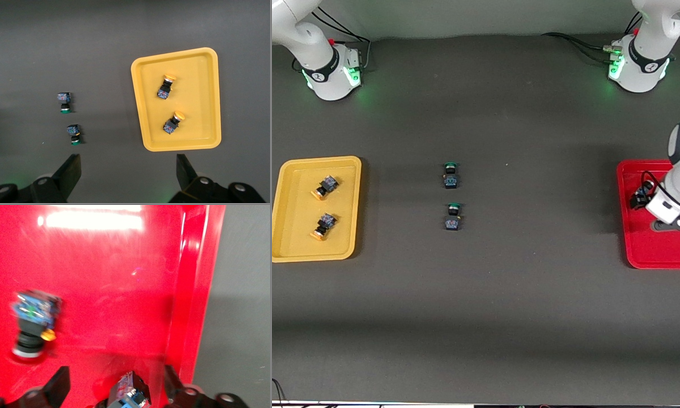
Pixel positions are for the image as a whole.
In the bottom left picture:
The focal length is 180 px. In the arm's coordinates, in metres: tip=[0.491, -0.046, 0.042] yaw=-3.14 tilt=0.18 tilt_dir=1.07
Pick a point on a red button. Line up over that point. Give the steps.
Red button: pixel (127, 398)
Going straight down, the gripper lands at: (122, 355)
Offset right in the picture ≈ 0.009 m
Offset up in the picture ≈ -0.023 m
Picture right, in the arm's axes = (cos(yaw), sin(yaw)) = (cos(-3.14), sin(-3.14)) = (-1.000, -0.002)
Picture up, in the arm's axes = (-sin(yaw), cos(yaw)) = (0.002, -1.000)
Move = offset right × picture right + offset up × picture up = 0.009 × (-1.000, -0.002) + (-0.023) × (0.002, -1.000) = (-0.009, 0.023) m
Target = tip + move = (0.491, -0.046) + (-0.009, 0.023) = (0.482, -0.023) m
Length of the move = √((-0.009)² + 0.023²) = 0.025 m
Lined up to begin with (within 0.02 m)? 0.025 ≥ 0.02, so no
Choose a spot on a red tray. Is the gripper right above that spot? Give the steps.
Red tray: pixel (118, 268)
Going straight down, the gripper lands at: (122, 355)
Offset right in the picture ≈ -0.001 m
Offset up in the picture ≈ 0.099 m
Picture right, in the arm's axes = (cos(yaw), sin(yaw)) = (cos(-3.14), sin(-3.14)) = (-1.000, -0.002)
Picture up, in the arm's axes = (-sin(yaw), cos(yaw)) = (0.002, -1.000)
Move = offset right × picture right + offset up × picture up = -0.001 × (-1.000, -0.002) + 0.099 × (0.002, -1.000) = (0.001, -0.099) m
Target = tip + move = (0.491, -0.046) + (0.001, -0.099) = (0.492, -0.145) m
Length of the move = √(0.001² + (-0.099)²) = 0.099 m
Lined up (within 0.02 m)? 0.099 ≥ 0.02, so no
